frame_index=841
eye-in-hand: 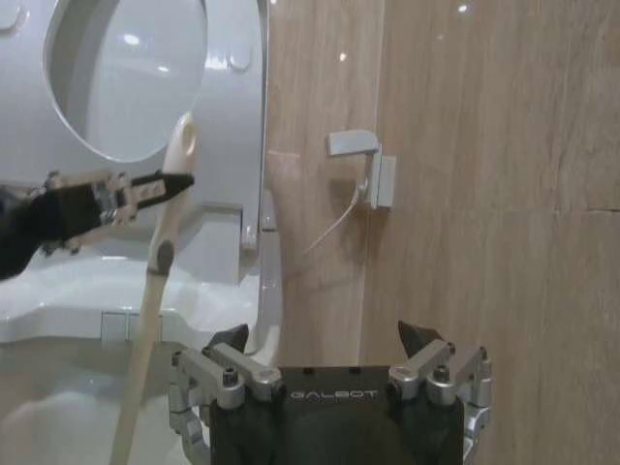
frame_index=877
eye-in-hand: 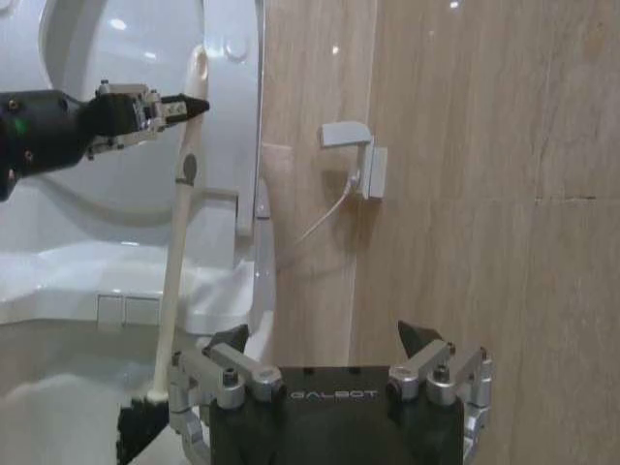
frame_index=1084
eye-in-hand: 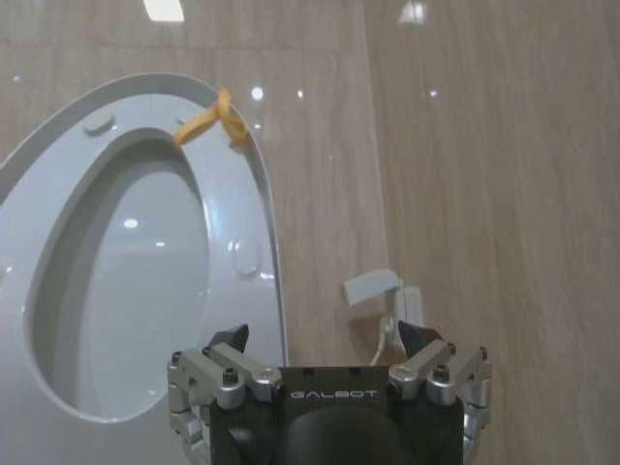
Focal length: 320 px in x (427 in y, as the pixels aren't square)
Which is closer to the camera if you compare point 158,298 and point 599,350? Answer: I'd say point 599,350.
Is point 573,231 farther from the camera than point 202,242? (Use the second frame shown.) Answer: nope
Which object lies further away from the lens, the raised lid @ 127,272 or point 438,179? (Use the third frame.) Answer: Point 438,179 is further.
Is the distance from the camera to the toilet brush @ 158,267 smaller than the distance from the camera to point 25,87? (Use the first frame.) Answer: yep
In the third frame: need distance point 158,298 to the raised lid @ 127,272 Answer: Just about 5 centimetres.
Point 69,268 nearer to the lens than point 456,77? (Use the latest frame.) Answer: yep
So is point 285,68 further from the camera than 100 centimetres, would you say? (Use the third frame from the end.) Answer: nope
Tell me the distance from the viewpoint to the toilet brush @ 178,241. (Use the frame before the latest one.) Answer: It's roughly 34 centimetres from the lens.
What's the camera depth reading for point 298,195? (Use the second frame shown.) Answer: It's about 84 centimetres away.
